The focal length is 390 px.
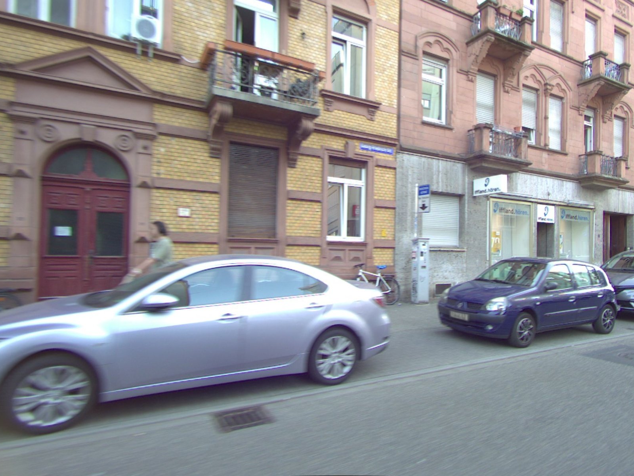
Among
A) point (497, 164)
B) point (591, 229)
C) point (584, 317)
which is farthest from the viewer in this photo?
point (591, 229)

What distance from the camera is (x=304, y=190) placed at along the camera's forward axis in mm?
9633

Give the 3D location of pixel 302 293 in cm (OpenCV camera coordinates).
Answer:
(-16, 62, 450)

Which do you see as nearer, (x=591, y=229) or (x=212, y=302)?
(x=212, y=302)

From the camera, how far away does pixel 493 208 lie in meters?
12.7

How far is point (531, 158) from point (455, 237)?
4410mm

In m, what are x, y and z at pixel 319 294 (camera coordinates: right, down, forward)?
(0.04, 0.64, 4.57)

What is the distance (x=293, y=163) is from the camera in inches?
376

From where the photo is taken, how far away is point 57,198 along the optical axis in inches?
307

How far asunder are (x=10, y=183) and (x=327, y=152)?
6420 mm

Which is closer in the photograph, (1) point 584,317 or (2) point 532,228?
(1) point 584,317

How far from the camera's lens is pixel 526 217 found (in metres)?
13.4

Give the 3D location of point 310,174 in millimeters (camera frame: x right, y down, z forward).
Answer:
(-162, -1521, 9770)

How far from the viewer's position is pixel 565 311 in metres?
6.81

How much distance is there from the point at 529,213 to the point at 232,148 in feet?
34.2

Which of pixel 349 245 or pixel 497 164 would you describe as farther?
pixel 497 164

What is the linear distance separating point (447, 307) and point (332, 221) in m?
6.90

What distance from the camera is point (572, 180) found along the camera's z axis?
14492mm

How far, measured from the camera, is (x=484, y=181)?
11.6 metres

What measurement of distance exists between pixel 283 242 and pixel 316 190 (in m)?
1.54

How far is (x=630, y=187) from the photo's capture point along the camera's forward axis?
1643cm

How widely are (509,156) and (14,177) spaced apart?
40.5 feet

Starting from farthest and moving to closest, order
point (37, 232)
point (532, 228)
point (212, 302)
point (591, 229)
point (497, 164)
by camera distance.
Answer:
point (591, 229)
point (532, 228)
point (497, 164)
point (37, 232)
point (212, 302)
